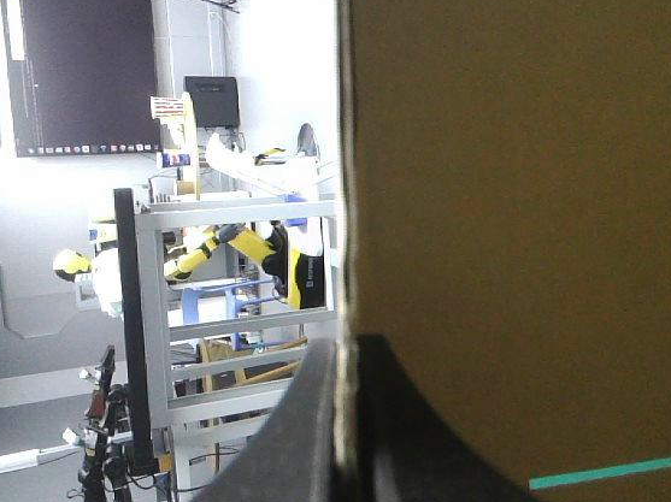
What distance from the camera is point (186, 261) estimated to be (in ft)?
11.399

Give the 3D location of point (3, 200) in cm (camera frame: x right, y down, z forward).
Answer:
(-296.6, -45.7, 539.3)

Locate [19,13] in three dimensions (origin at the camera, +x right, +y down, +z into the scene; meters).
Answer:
(-2.747, -2.073, 5.192)

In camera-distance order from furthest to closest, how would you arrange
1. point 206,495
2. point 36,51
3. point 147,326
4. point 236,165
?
point 36,51 → point 236,165 → point 147,326 → point 206,495

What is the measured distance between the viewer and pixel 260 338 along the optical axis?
16.129ft

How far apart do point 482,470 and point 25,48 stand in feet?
20.174

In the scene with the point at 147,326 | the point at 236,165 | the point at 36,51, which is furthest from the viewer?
the point at 36,51

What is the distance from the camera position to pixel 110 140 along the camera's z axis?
5666 mm

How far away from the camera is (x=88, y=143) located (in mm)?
5605

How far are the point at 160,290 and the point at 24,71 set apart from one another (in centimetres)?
456.2

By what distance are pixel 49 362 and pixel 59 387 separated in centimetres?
24.6

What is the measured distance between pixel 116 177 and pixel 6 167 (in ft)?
2.970

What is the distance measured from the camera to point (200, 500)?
0.069m

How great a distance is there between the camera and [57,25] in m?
5.332

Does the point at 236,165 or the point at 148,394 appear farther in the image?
the point at 236,165

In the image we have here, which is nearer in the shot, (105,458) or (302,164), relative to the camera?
(105,458)

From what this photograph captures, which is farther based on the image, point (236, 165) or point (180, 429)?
point (236, 165)

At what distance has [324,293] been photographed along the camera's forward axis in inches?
138.11

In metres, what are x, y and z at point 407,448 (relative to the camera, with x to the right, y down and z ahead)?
(0.009, 0.026, 0.079)

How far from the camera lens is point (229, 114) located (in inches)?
237.43

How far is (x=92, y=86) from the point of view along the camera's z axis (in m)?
5.525

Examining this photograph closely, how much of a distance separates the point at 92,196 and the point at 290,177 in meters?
3.699

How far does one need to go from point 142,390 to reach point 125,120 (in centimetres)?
455.7
